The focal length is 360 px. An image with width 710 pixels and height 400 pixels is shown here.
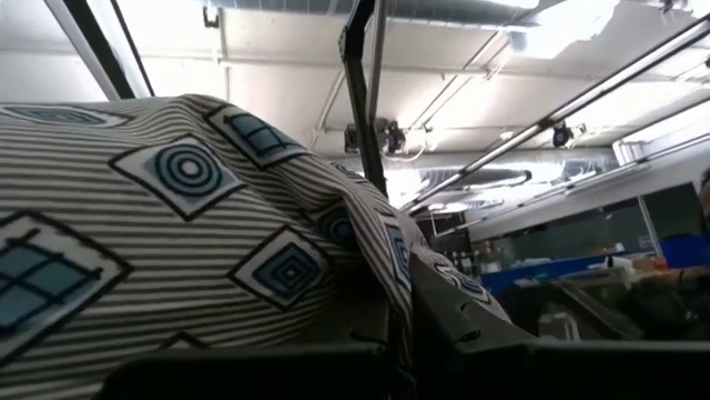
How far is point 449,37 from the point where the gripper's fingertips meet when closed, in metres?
3.189

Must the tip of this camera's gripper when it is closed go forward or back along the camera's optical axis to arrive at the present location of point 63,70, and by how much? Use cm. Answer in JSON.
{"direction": "forward", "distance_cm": 238.2}

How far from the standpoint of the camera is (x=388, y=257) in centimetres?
8.4

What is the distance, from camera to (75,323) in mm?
71

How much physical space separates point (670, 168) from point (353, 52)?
5.405m

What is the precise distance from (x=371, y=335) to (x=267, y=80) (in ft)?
10.757

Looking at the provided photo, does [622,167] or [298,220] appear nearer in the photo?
[298,220]

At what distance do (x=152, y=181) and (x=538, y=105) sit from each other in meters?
4.507

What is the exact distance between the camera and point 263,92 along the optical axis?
3.188 metres

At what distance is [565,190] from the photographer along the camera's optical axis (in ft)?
16.960

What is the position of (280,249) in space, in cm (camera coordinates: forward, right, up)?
(8.8, -1.9, -1.1)

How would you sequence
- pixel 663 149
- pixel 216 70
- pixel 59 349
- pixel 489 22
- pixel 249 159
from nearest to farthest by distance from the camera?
pixel 59 349, pixel 249 159, pixel 489 22, pixel 216 70, pixel 663 149

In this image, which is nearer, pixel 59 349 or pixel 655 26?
pixel 59 349

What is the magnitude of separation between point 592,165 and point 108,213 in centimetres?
593.0

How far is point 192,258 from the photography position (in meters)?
0.082

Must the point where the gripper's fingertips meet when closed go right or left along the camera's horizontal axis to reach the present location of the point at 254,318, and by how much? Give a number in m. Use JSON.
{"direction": "left", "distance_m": 0.035}

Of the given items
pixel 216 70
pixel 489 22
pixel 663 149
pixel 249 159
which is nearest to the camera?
pixel 249 159

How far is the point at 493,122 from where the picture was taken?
4.237 m

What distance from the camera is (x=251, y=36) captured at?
2581 millimetres

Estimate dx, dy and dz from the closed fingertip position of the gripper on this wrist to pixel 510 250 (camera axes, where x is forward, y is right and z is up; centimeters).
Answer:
(521.0, 225.8, -67.0)

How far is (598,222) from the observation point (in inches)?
195.77

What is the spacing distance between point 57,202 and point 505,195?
5710 mm

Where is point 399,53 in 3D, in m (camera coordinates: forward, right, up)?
(3.011, 0.351, 1.260)

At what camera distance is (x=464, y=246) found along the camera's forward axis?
5.450m

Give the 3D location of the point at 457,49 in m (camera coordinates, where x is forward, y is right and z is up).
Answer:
(3.033, 0.844, 1.310)

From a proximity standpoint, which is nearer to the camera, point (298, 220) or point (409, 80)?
point (298, 220)

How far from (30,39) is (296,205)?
10.330 ft
